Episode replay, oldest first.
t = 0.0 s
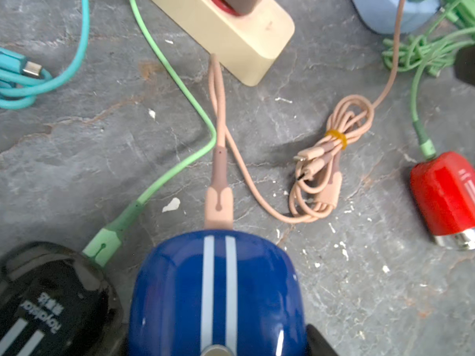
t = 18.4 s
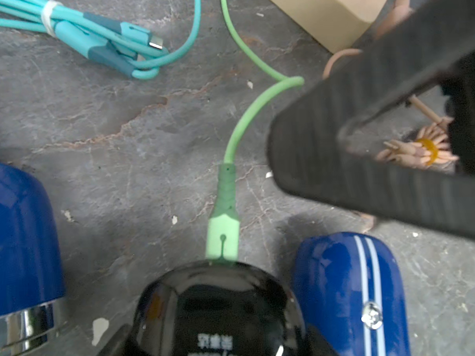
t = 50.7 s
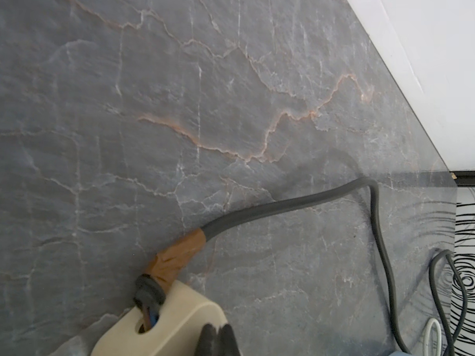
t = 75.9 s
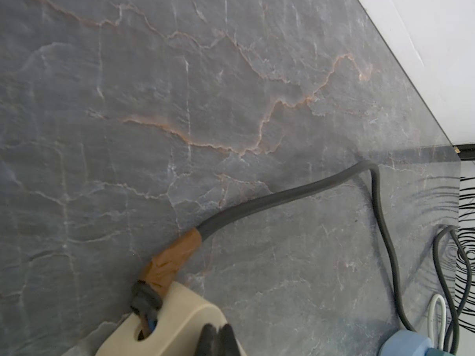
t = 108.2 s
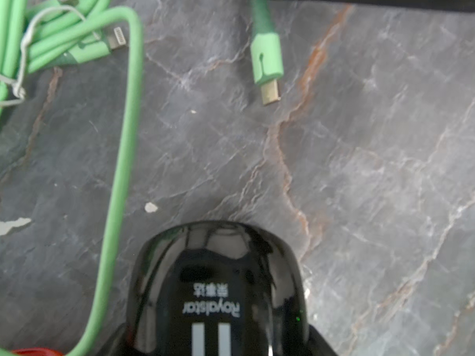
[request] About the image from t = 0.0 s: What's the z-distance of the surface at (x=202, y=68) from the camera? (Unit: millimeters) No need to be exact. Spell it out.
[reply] one hundred eighty-three millimetres
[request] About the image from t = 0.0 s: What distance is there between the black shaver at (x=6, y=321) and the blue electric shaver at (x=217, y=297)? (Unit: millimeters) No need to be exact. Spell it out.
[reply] seventy-five millimetres
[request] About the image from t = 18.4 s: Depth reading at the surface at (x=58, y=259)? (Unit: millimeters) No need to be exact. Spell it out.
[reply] one hundred one millimetres
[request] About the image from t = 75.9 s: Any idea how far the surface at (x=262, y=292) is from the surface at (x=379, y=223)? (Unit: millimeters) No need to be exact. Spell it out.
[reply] one hundred seventy-nine millimetres
